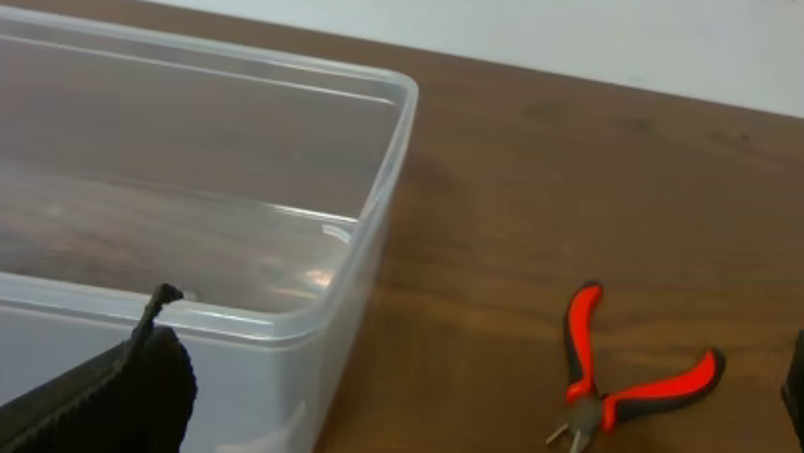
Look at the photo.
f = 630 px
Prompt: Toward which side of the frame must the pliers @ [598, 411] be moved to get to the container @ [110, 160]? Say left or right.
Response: Left

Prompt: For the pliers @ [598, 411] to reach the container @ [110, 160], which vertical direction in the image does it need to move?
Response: Up

